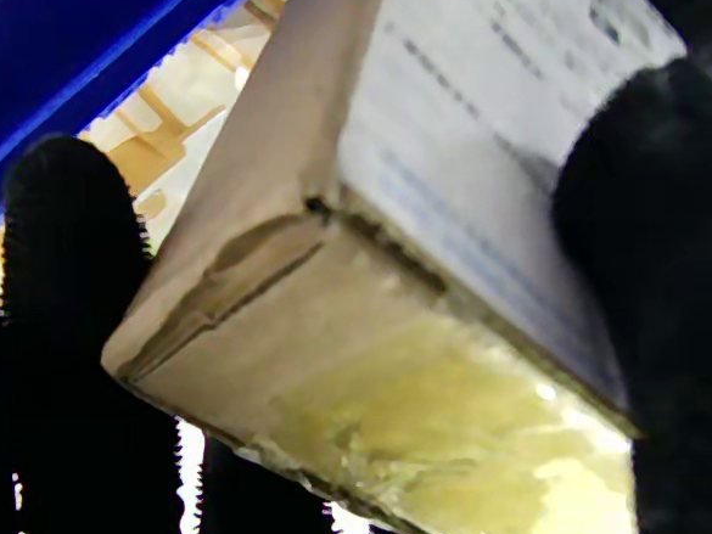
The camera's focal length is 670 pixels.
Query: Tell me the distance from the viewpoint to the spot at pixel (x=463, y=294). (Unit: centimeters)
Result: 6.8
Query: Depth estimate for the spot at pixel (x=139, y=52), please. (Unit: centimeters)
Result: 29.0
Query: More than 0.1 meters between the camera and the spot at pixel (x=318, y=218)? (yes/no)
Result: no
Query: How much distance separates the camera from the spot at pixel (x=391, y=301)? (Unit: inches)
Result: 2.7
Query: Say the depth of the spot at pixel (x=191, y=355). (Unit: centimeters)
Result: 7.8
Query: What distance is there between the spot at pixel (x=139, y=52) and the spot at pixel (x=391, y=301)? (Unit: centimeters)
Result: 26.3
